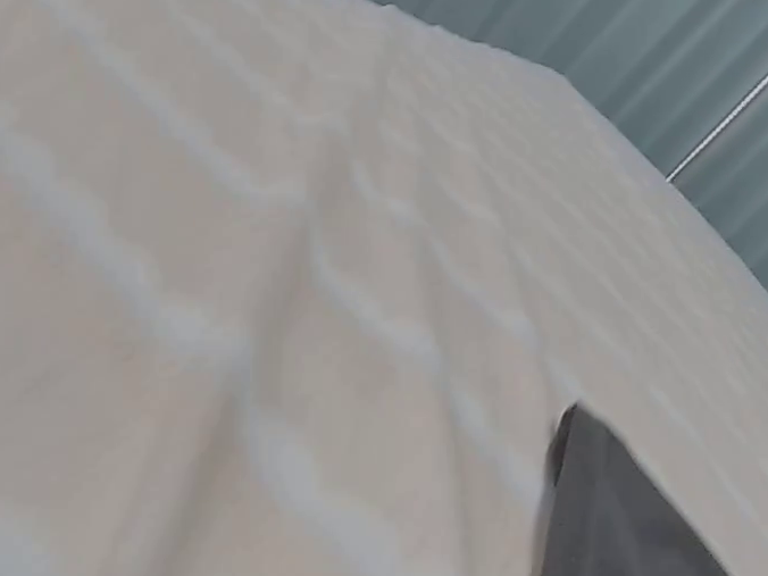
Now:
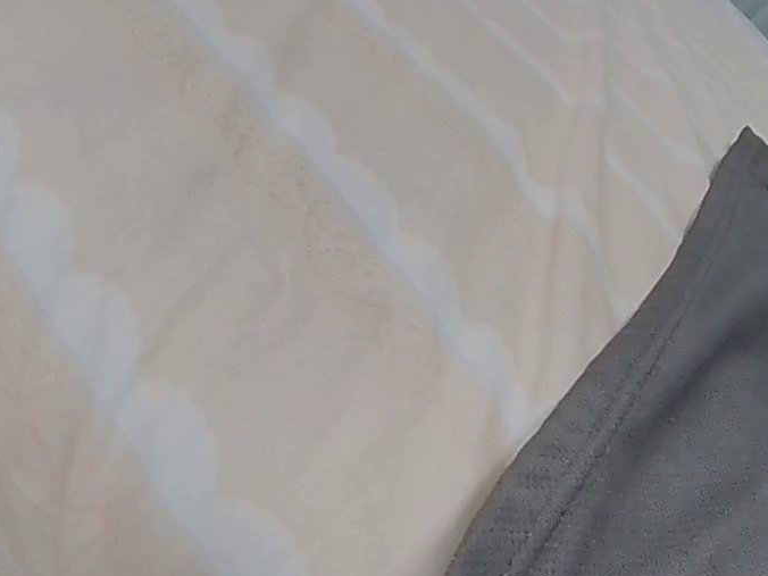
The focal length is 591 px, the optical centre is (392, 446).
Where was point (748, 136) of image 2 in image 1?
[584, 419]
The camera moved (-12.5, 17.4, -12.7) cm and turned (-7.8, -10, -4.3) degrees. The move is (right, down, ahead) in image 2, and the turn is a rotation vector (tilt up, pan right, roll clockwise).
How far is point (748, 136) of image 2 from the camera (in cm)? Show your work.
Same point in image 1: (584, 419)
Lens distortion: too large to triangulate
Estimated depth: about 32.2 cm
